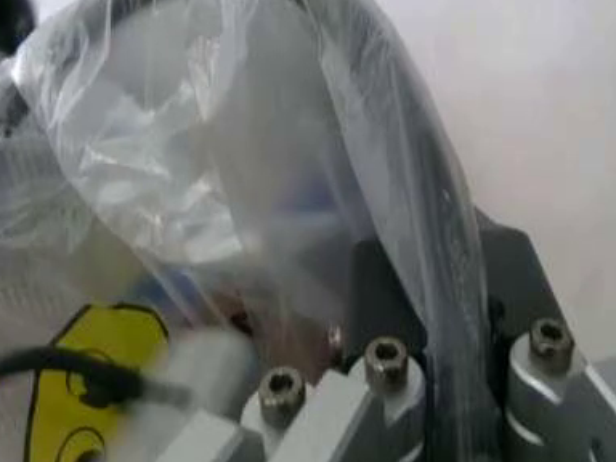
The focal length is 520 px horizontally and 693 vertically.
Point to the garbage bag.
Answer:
[230,135]

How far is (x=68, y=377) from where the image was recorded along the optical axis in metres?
0.206

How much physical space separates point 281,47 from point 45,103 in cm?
9.2

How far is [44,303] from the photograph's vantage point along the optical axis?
0.207 m

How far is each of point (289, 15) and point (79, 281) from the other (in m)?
0.128

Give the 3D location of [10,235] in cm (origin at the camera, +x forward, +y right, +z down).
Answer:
(20.3, -10.7, 0.1)

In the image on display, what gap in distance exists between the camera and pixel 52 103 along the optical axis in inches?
6.98

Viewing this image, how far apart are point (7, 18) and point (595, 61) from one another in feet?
1.442

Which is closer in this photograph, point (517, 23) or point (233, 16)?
point (233, 16)

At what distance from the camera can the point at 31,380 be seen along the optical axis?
206 mm

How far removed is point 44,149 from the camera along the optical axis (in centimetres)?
19.6

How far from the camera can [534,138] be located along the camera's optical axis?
0.413m

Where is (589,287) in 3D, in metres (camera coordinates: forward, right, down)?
(0.444, 0.254, 0.039)

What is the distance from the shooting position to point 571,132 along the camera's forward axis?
16.13 inches

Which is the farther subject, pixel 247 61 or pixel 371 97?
pixel 247 61

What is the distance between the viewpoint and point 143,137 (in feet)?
0.549

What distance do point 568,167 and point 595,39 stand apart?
0.080 m
